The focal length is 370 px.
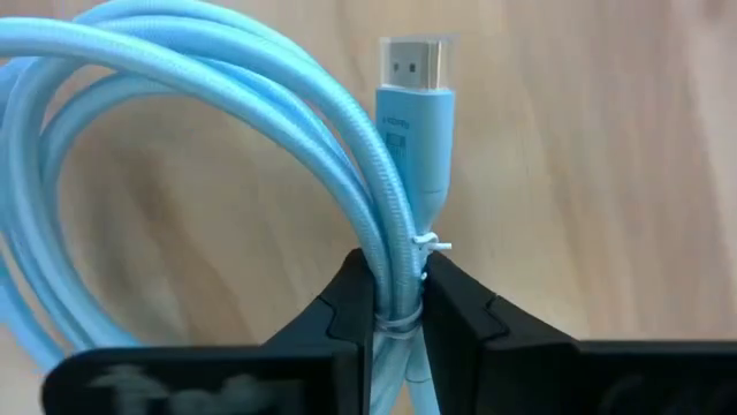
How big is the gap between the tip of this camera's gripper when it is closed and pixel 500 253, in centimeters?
3.2

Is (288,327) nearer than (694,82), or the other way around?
(288,327)

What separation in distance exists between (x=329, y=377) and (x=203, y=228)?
4.43 inches

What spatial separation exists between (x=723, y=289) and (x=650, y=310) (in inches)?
0.80

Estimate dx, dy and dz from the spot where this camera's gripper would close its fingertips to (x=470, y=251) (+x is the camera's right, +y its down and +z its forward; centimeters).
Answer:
(2.2, -0.4, 0.9)

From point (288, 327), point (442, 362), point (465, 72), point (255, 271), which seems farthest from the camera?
point (255, 271)

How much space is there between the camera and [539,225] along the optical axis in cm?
11.3

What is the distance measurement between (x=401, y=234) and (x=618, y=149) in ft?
0.229

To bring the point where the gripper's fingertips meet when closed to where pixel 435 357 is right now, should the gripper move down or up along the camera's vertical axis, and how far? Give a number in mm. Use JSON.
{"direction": "down", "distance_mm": 18}

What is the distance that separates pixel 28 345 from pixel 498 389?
14.4 centimetres

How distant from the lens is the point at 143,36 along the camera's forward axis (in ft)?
0.268

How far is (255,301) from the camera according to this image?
13.5cm

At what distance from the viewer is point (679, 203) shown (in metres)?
0.105

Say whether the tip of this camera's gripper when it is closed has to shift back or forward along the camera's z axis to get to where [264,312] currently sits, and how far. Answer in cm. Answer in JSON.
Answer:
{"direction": "forward", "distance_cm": 2.6}

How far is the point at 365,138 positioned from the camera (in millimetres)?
84

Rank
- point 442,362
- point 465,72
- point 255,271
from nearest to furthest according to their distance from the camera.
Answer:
point 442,362, point 465,72, point 255,271

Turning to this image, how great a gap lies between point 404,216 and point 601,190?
0.064 m

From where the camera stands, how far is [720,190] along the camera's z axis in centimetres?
10.3

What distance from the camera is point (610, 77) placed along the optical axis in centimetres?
10.2

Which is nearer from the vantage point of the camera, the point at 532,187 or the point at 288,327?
the point at 288,327

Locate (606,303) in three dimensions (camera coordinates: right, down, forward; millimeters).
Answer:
(72, 30, 112)

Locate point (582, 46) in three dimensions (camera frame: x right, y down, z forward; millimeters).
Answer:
(59, -43, 102)

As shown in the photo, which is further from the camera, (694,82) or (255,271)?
(255,271)

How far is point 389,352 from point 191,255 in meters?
0.083

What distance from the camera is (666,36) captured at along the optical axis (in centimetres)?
9.8

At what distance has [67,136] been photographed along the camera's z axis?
10.8cm

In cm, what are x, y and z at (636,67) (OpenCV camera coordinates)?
(7.3, -3.7, 10.1)
